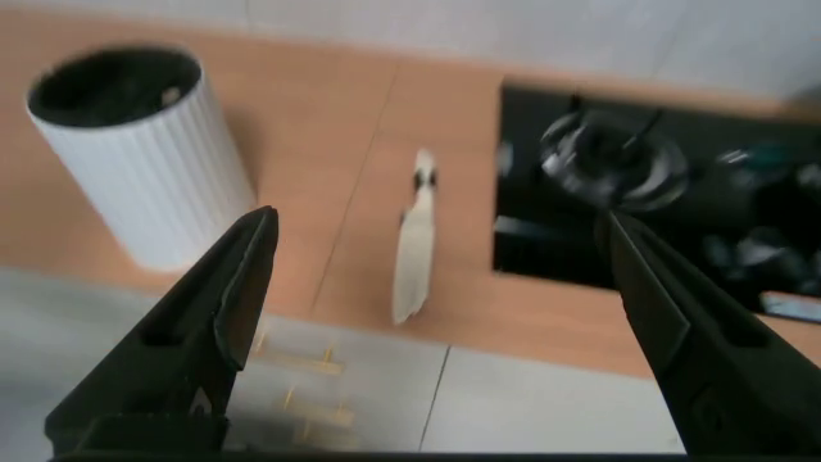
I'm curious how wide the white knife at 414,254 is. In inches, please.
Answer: about 1.7 in
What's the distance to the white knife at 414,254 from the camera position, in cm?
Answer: about 49.7 cm
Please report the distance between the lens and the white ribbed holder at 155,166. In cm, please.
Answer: about 36.9 cm
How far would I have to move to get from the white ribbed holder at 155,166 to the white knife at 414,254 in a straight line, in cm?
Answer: about 27.9 cm
